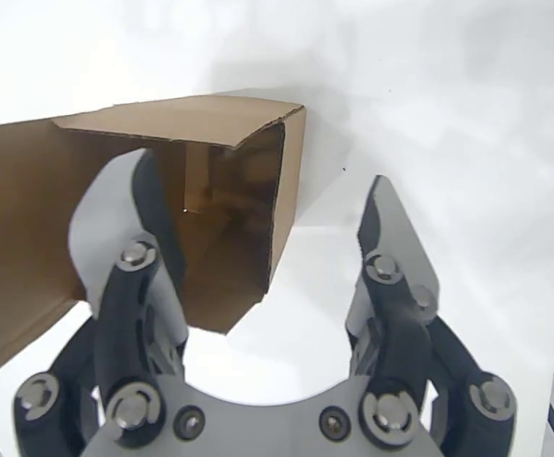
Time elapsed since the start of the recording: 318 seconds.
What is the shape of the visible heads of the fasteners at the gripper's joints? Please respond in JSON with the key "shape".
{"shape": "round"}

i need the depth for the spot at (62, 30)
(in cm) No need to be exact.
21cm.

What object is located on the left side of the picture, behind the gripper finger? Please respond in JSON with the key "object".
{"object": "open cardboard box"}

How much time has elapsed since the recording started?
318 seconds

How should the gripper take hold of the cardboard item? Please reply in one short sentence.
It should pinch one of the thin cardboard walls gently so that the material is not crushed.

